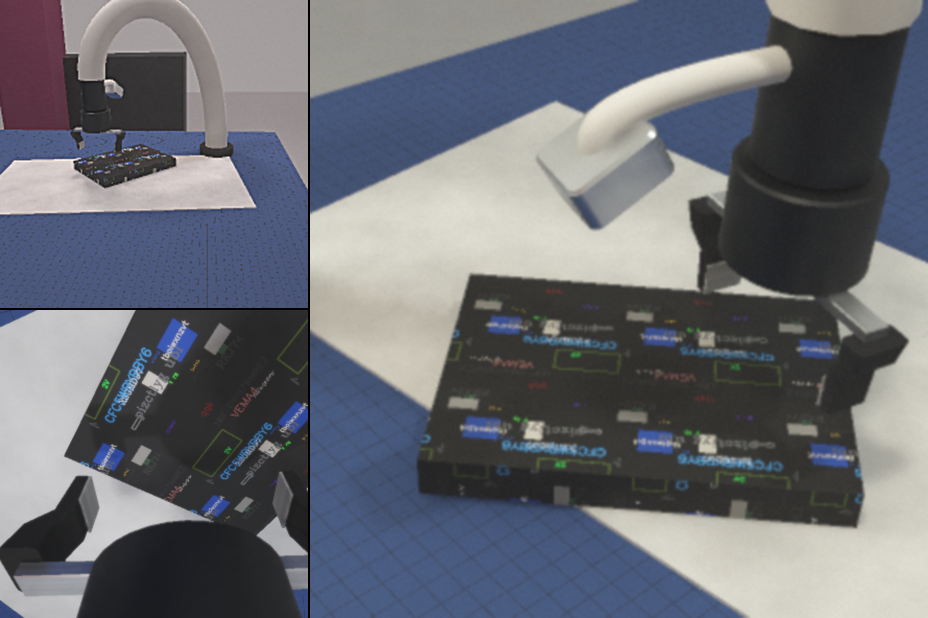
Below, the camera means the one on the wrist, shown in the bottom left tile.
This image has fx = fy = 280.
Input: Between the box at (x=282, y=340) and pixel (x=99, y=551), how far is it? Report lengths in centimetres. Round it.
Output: 22 centimetres.
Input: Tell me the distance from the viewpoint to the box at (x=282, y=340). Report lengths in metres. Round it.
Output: 0.13 metres.
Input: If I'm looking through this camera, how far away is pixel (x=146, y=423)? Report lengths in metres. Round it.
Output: 0.16 metres.
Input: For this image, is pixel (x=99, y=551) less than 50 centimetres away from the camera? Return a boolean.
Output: True
